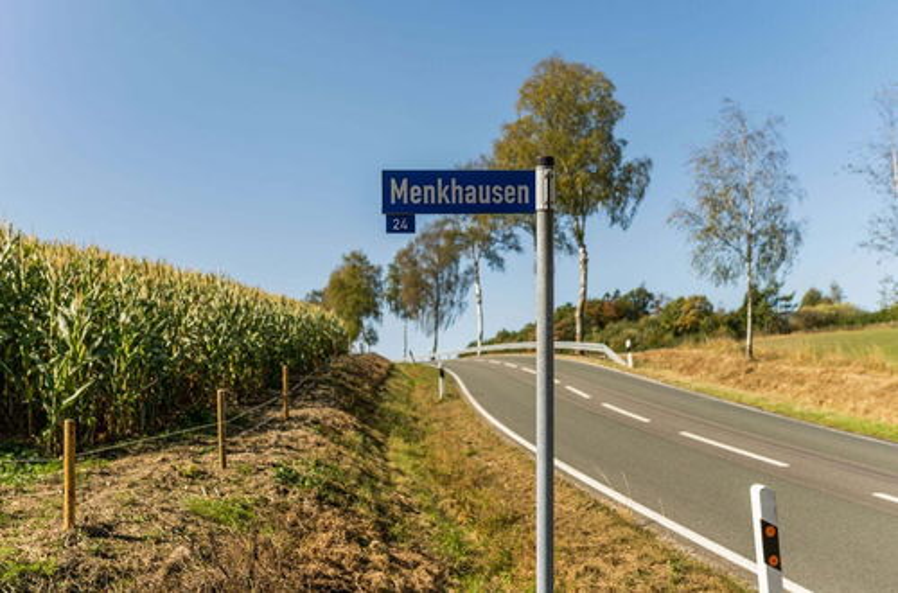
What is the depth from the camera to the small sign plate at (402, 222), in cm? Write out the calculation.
Opposite edges: (385, 223), (415, 223)
Physical size parallel to the image plane ≈ 19.6 cm
Size in the image = 415 − 385 = 30 px
Focal length ≈ 540 px
Distance from the camera = focal length × physical size ÷ size in the image = 540 × 19.6 ÷ 30 = 352.8 cm
